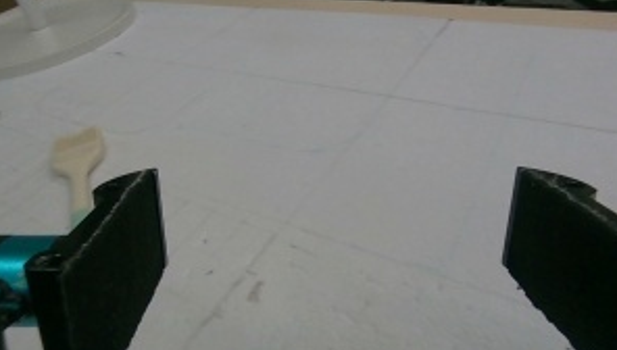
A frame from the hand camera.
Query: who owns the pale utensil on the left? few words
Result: Can't tell from the photo.
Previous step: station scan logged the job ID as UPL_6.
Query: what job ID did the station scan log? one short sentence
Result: The logged job ID was UPL_6.
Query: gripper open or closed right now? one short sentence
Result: The gripper is open.
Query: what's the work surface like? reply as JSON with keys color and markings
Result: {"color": "white", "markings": "faint lines and dark smudges"}
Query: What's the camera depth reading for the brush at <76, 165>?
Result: 28 cm
